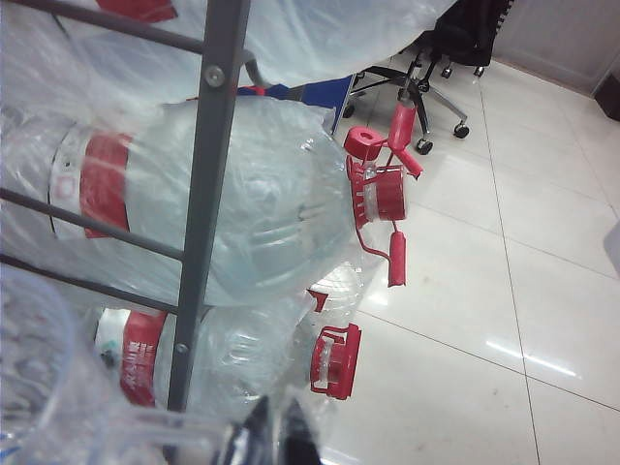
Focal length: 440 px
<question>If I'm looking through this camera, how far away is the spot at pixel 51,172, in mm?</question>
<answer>437</answer>
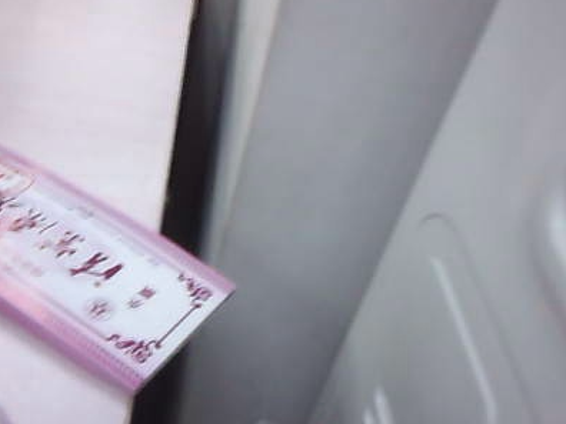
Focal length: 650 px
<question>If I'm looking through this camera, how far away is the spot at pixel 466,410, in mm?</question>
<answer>199</answer>
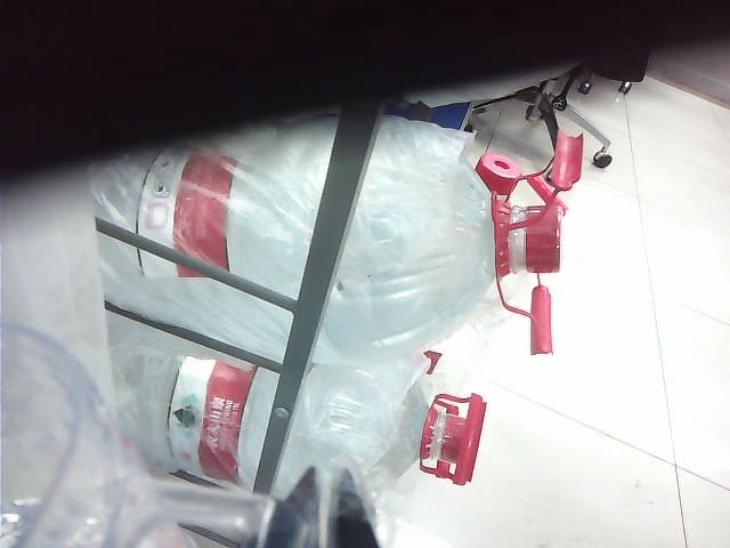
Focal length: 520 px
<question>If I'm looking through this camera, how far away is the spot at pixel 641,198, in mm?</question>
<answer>1639</answer>
